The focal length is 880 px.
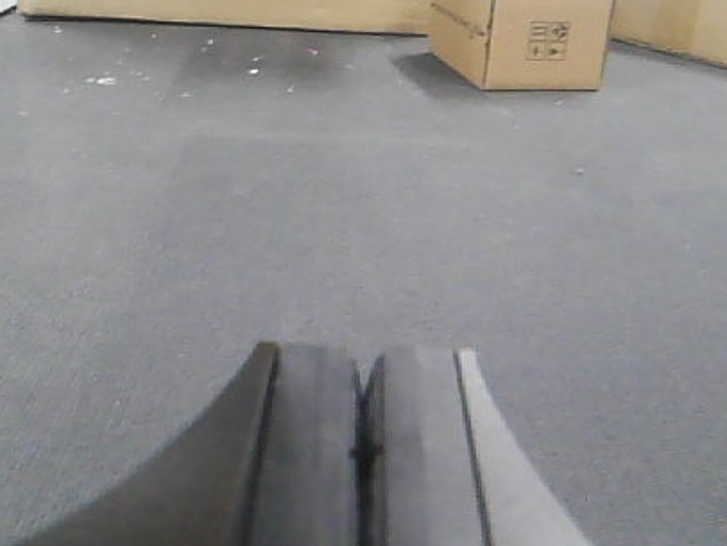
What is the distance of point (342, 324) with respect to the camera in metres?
0.396

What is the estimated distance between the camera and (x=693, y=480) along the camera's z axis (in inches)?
12.55

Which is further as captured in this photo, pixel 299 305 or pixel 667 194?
pixel 667 194

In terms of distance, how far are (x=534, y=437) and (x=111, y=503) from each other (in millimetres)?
268

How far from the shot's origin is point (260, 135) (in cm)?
62.2

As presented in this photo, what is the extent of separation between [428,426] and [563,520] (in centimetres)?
1.9

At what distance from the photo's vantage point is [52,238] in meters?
0.453

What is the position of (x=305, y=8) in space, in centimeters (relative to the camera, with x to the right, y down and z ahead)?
(-6.2, -28.3, 92.8)

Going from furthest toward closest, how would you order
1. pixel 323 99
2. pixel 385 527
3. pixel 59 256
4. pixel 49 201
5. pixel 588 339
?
pixel 323 99, pixel 49 201, pixel 59 256, pixel 588 339, pixel 385 527

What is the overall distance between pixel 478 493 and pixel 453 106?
2.116 ft

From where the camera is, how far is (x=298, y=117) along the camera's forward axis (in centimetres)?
66.4

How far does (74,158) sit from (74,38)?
1.088 ft

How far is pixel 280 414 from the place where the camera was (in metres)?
0.103

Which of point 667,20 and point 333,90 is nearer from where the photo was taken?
point 333,90

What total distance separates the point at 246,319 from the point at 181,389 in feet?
0.191

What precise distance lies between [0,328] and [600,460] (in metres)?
0.247

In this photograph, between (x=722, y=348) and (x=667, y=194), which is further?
(x=667, y=194)

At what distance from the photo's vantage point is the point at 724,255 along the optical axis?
0.491m

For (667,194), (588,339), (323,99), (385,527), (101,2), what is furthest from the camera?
(101,2)

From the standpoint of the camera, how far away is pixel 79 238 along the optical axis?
45.5 centimetres

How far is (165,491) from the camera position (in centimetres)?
8.6

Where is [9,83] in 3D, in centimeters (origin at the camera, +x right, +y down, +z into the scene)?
(-28.2, -15.2, 69.6)

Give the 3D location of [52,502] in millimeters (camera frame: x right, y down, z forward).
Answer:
(-99, 73, 287)
